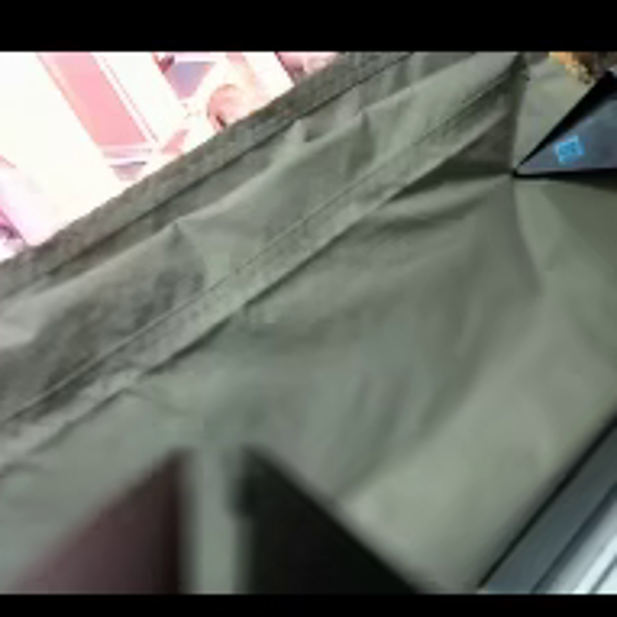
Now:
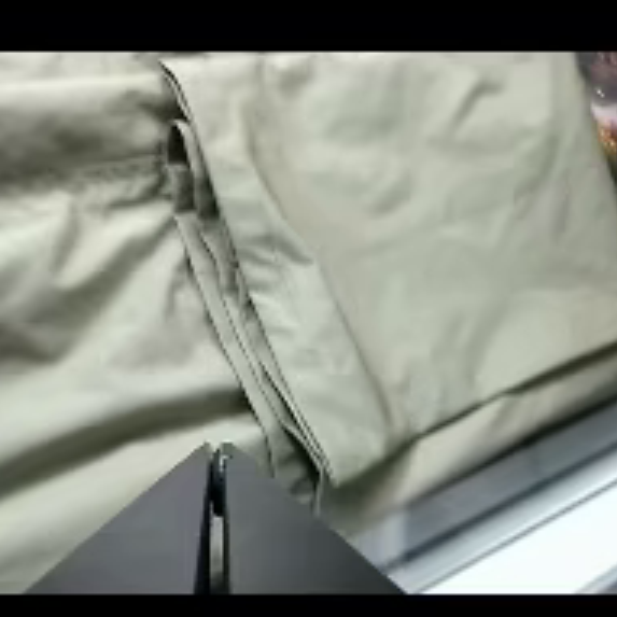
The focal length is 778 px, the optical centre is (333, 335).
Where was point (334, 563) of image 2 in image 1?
on the gripper
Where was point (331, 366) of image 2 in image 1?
out of view
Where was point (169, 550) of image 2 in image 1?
on the gripper
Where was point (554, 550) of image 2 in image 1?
out of view
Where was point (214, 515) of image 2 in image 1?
on the gripper
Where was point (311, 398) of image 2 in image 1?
out of view
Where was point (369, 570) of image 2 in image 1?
on the gripper
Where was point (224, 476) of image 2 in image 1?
on the gripper
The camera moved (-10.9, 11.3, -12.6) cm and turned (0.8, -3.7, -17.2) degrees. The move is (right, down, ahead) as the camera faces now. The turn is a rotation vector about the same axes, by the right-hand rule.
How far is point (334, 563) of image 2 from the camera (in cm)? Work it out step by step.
Match in image 1: it moves with the camera, so can't triangulate
Estimated depth: about 10.7 cm
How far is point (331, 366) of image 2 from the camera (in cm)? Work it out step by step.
Match in image 1: out of view, so can't triangulate
Estimated depth: about 35.6 cm
